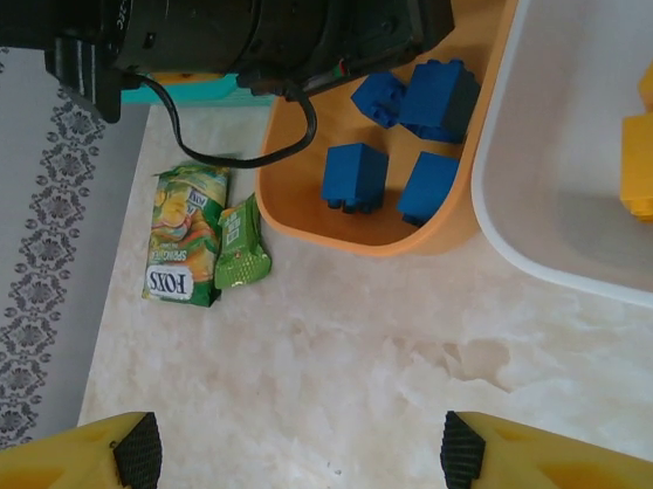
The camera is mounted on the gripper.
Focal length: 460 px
(1) Specify the displacement of the fingertips to the white tray near (x=586, y=34), resolved along the gripper's left-right, up-down and forward-back axes.
Solution: 15.5 centimeters right, 7.6 centimeters up and 20.4 centimeters forward
(2) am I lined up on the blue brick near (x=355, y=167) to within 1.5 centimeters
Solution: No
(3) Estimate how much forward motion is left before the fingertips draw level with the blue brick near (x=355, y=167).
Solution: 23.8 centimeters
(4) By how much, and which way, is the orange tray near (x=293, y=206) off to the side of the gripper?
Solution: 0.4 centimeters left
(5) How far must the jaws travel forward to reach the level of the orange tray near (x=293, y=206)?
Solution: 25.2 centimeters
